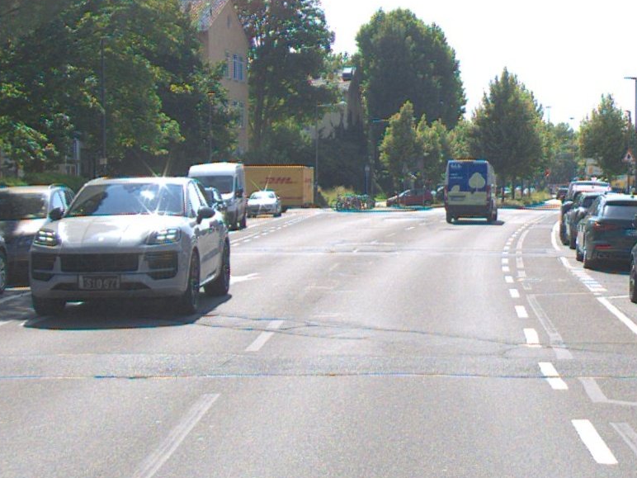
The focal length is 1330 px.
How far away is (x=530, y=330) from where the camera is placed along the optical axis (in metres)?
14.6

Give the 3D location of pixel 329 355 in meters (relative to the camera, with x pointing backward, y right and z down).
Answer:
(-12.53, 0.11, 1.03)

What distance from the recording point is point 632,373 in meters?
11.1

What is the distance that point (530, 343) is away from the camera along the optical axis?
13.6 m

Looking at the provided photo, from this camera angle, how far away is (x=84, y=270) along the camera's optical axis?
55.1ft

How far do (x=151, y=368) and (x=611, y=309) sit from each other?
749 centimetres

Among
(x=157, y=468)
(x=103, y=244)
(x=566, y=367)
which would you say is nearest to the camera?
(x=157, y=468)

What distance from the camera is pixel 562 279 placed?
22651 mm

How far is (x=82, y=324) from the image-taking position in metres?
16.0

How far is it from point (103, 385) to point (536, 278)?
13.0 meters

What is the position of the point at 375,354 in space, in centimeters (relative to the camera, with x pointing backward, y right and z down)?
(-1255, 54, 103)

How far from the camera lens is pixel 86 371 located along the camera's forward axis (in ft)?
38.0

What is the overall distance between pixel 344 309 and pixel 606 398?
296 inches

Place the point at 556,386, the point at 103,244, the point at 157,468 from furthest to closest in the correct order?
the point at 103,244 > the point at 556,386 > the point at 157,468

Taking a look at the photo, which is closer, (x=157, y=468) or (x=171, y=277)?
(x=157, y=468)

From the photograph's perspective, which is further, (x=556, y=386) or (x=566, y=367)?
(x=566, y=367)

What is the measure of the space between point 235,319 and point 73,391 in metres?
5.89

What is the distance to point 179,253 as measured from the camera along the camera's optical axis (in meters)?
17.1

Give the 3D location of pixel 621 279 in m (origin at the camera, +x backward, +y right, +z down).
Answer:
(-22.70, 5.23, 0.68)

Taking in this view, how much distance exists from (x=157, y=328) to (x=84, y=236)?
7.52ft

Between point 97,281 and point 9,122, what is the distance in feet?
79.5

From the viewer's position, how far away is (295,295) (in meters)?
19.3
